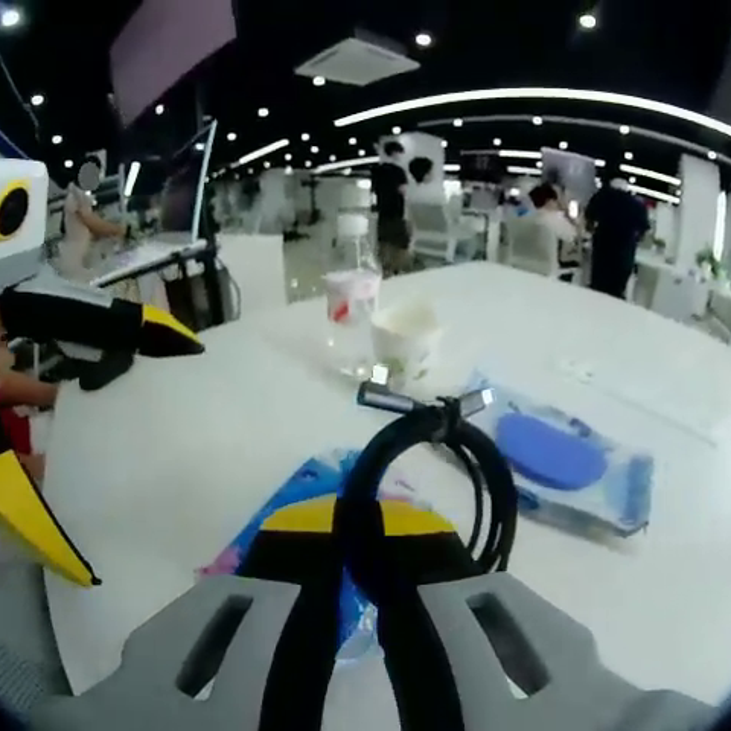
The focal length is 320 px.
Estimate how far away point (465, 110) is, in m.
3.739
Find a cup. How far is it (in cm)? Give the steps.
Pixel: (411, 320)
Edges: (373, 351), (440, 343)
Size in the image = sqrt((440 - 373)^2 + (351 - 343)^2) = 67 px
Actual size ≈ 6.3 cm
Depth = focal length * actual size / size in the image = 320 * 6.3 / 67 = 30.1 cm
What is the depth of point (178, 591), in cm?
13.7
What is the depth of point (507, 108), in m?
3.360
